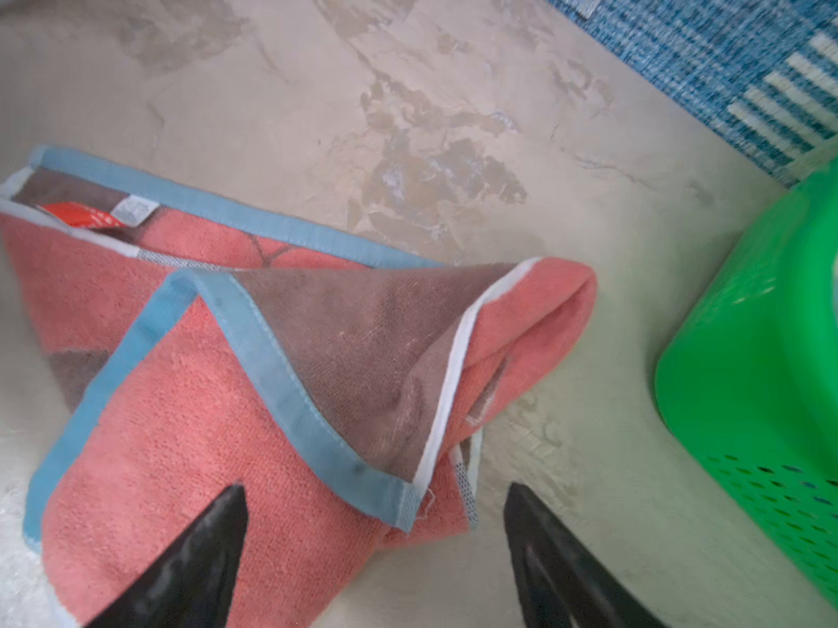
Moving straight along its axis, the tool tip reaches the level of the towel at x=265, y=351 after 5.1 cm.
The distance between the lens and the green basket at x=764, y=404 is 14.0 cm.
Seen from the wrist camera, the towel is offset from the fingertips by 4.0 cm to the left.
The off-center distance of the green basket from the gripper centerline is 15.5 cm to the right.
